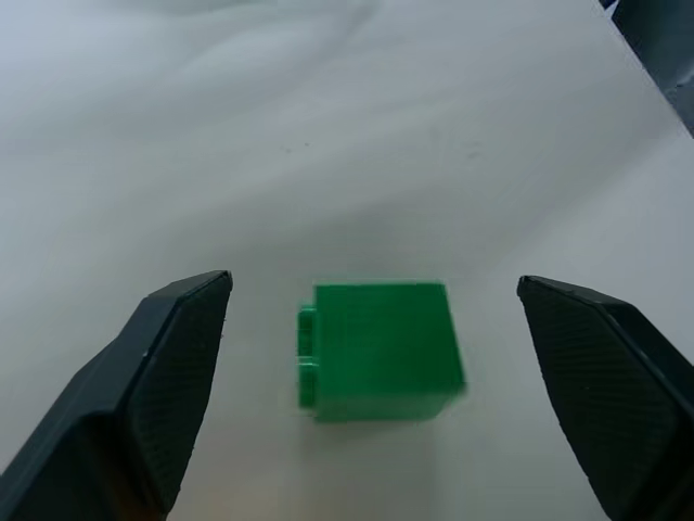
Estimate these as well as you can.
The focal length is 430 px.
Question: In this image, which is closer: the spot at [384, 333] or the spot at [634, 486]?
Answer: The spot at [634, 486]

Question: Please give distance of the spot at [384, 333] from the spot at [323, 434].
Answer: 32 mm

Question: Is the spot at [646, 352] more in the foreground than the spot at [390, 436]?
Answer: Yep

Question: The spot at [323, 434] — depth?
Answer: 114 mm

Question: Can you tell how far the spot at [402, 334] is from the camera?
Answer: 109 mm

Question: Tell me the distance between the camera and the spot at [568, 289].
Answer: 88 mm

